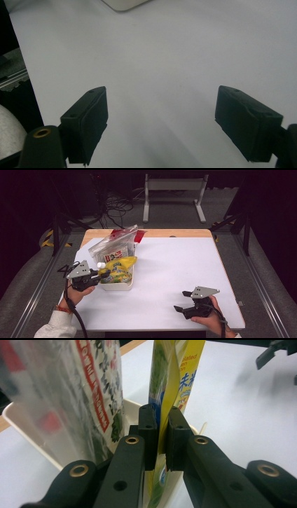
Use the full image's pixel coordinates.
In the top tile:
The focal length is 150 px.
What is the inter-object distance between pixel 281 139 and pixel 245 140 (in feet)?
0.045

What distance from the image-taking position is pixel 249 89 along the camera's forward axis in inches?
6.35

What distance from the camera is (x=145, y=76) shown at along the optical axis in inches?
7.13

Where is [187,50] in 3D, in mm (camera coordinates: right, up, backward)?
(52, 45, -201)

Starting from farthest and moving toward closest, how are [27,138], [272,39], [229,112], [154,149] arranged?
1. [272,39]
2. [154,149]
3. [229,112]
4. [27,138]

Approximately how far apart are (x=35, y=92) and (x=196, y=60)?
20.0 centimetres

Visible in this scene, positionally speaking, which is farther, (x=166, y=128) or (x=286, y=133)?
(x=166, y=128)

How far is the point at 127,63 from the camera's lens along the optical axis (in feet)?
0.642

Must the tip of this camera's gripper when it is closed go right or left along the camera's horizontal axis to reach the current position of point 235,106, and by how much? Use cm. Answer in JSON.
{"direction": "right", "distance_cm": 3.7}

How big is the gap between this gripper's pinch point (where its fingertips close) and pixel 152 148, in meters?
0.054

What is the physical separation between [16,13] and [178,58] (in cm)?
33.2

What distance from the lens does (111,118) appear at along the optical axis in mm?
155

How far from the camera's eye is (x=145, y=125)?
147 millimetres

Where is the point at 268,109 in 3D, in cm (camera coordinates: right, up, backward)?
(5.4, -1.1, -6.7)

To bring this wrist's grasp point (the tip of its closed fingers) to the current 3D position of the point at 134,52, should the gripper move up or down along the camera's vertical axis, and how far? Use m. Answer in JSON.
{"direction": "up", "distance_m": 0.052}

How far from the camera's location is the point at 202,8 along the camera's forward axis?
10.03 inches

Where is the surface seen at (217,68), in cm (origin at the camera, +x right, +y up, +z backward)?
(8.4, 1.9, -18.0)

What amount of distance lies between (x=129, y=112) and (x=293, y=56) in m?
0.207

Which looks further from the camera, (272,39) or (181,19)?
(181,19)

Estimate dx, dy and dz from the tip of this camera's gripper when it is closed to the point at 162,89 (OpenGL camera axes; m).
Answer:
(0.007, 0.002, -0.057)

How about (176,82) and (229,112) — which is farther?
(176,82)

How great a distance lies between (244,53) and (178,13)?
0.122 meters

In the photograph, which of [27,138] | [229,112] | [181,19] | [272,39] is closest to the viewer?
[27,138]

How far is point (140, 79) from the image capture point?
0.179 meters

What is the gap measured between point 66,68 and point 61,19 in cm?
12.7

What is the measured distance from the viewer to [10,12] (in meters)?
0.303

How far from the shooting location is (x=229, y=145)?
0.432ft
